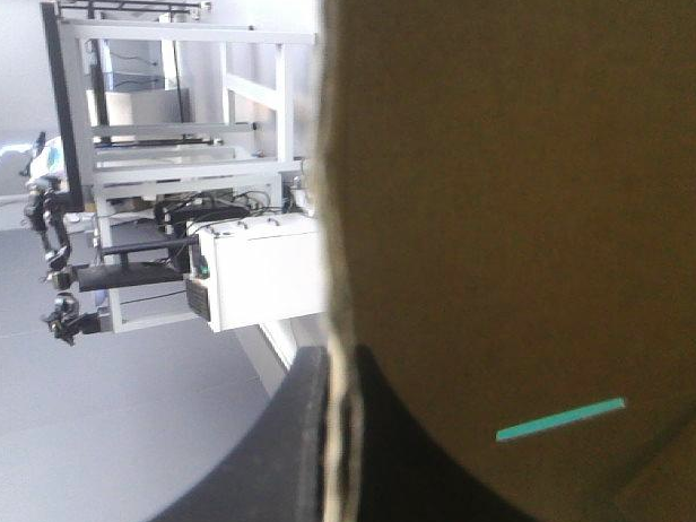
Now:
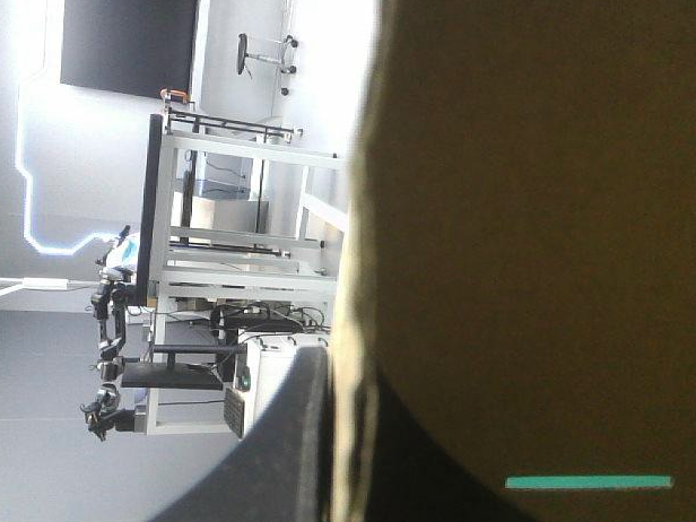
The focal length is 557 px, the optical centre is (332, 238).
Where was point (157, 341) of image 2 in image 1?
[105, 244]
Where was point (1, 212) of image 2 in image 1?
out of view
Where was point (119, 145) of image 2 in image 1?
[9, 42]
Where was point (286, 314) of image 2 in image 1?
[231, 201]
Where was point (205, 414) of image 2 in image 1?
[169, 305]
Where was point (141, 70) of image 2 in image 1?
out of view
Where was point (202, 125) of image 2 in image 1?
[97, 10]
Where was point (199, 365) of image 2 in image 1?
[153, 261]
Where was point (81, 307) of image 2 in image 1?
[16, 223]
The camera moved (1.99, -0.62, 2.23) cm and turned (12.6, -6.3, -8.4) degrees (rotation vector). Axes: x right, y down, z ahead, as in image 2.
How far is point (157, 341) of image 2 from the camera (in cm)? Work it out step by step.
In image 1: (105, 244)
Lens distortion: small
Without the rotation = (105, 244) rotated by (-12.6, 6.3, 8.4) degrees = (162, 337)
Parallax in x = 162 - 157 = 5 px, too small to triangulate
Depth: about 291.3 cm
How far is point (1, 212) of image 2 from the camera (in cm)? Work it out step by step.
In image 1: out of view, so can't triangulate
Depth: about 445.6 cm
